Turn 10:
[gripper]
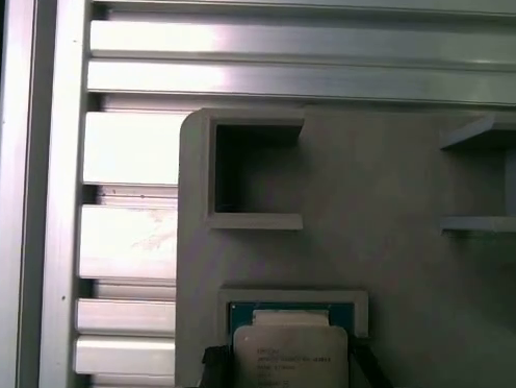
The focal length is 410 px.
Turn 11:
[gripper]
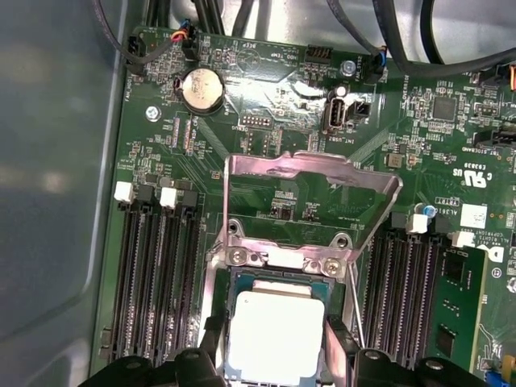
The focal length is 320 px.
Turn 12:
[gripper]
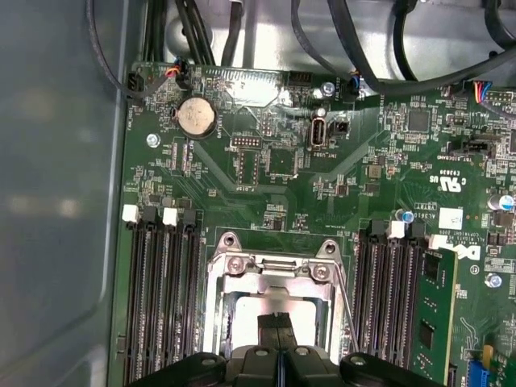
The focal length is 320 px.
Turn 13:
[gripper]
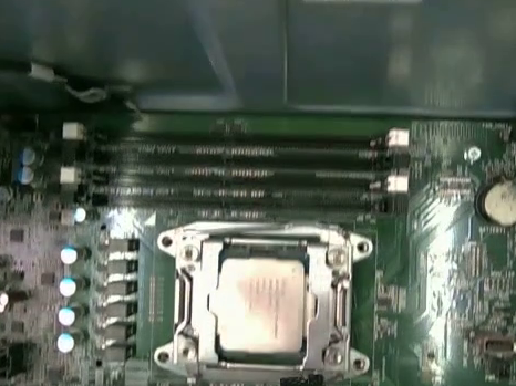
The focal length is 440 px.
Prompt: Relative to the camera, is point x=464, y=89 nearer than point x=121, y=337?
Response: yes

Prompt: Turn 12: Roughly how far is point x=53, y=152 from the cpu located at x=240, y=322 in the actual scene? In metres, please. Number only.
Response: 0.120

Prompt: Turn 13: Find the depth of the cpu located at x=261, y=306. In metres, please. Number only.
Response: 0.200

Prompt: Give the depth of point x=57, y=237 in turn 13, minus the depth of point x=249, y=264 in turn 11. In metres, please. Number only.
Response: 0.062

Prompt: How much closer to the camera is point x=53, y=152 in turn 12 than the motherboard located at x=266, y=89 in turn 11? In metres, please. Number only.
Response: 0.039

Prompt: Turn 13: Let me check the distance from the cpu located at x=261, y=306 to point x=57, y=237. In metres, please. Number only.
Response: 0.106

